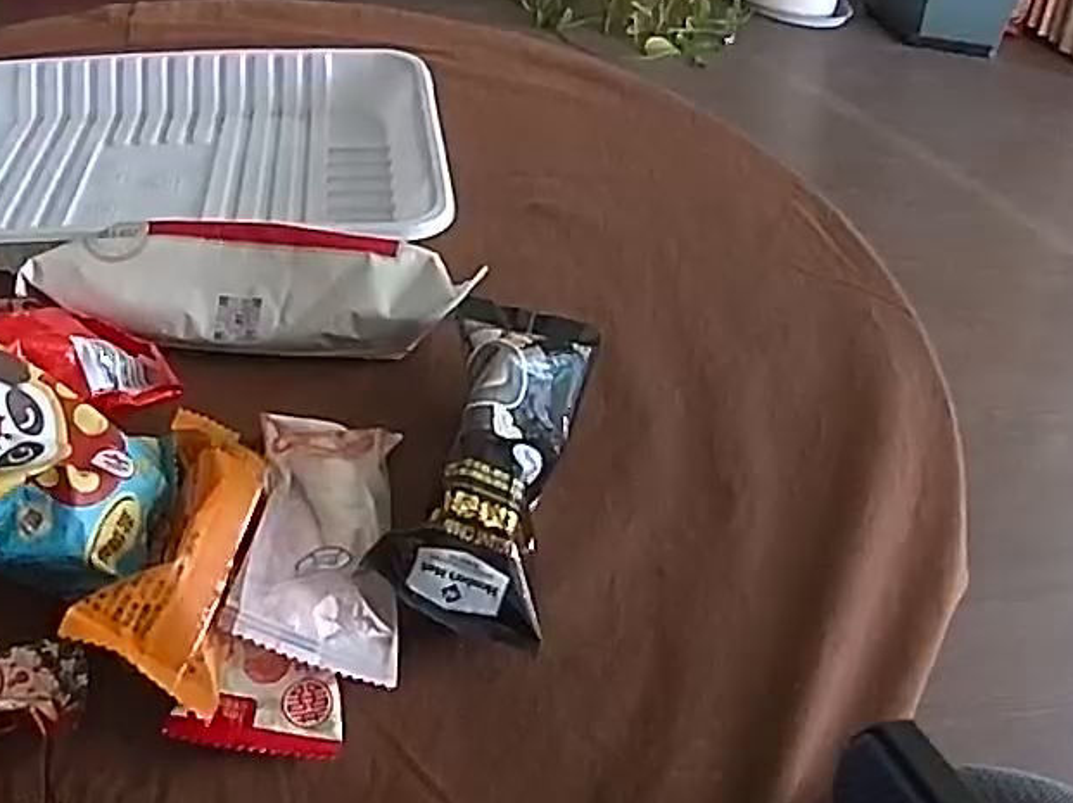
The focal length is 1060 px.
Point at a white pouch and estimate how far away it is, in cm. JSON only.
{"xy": [246, 294], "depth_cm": 36.2}
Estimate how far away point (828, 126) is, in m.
1.72
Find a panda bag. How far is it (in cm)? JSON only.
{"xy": [12, 467], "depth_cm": 21.7}
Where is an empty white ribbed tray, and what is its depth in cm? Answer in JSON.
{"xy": [142, 147], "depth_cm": 51.8}
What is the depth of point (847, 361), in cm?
40.4
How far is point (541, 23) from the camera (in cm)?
194.7
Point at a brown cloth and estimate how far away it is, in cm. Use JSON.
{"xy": [738, 475], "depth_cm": 35.4}
